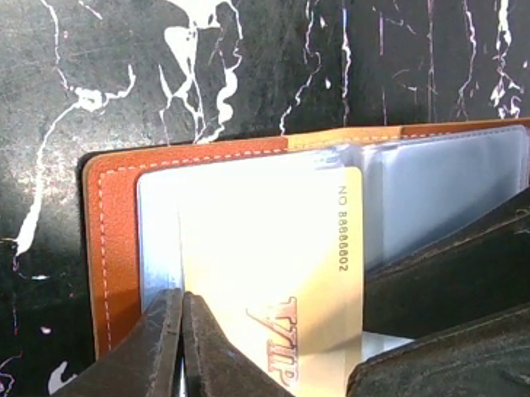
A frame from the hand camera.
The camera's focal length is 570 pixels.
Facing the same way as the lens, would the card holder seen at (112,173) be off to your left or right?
left
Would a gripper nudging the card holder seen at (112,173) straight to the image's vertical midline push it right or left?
right
